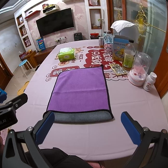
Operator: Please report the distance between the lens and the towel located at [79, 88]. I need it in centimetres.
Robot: The depth is 40.0 cm.
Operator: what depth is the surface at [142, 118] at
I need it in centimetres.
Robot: 24.8 cm.
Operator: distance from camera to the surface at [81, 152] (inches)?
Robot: Looks like 8.1 in.
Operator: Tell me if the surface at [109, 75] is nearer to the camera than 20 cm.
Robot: no
